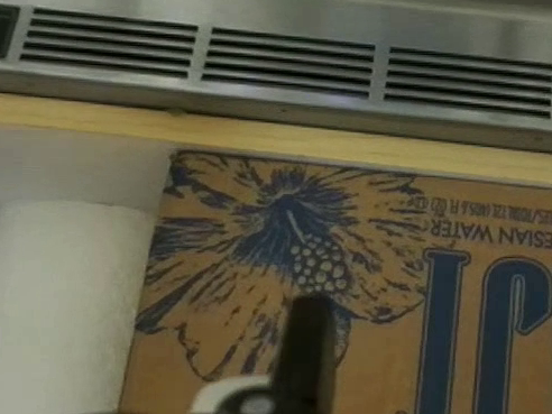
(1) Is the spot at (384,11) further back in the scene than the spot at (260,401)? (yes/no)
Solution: Yes
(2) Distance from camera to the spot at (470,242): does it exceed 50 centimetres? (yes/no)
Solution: No
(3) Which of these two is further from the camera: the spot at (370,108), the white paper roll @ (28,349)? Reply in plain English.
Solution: The white paper roll @ (28,349) lies farther out.
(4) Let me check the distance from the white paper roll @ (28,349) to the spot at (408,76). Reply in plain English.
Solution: About 28.8 centimetres.
